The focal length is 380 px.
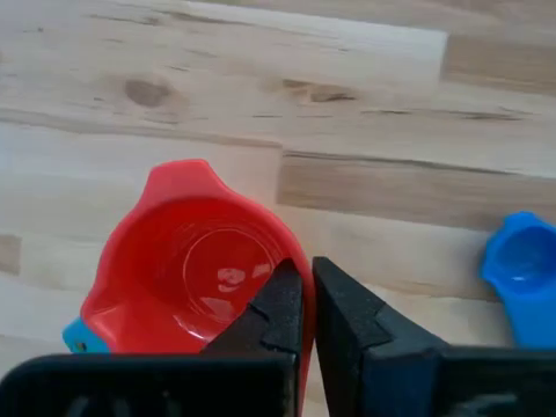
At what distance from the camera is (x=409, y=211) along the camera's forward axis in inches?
10.78

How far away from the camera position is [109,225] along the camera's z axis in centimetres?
27.9

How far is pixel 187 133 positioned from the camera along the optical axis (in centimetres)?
26.9

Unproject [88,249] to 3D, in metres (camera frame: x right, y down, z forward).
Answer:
(-0.144, 0.031, 0.282)

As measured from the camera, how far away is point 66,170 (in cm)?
27.4

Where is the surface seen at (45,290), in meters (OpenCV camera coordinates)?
(-0.181, 0.064, 0.287)

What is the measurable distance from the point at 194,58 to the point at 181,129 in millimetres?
50

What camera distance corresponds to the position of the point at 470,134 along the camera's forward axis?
10.47 inches

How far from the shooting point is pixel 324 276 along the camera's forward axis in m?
0.091

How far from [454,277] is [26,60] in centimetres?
35.0

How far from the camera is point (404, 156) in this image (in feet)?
0.881

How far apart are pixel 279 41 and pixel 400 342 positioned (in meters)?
0.242

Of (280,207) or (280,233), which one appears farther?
(280,207)

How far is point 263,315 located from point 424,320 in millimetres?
252

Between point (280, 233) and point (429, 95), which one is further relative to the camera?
point (429, 95)

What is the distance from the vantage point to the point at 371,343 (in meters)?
0.061

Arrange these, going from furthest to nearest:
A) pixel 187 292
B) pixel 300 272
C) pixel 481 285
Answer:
1. pixel 481 285
2. pixel 187 292
3. pixel 300 272
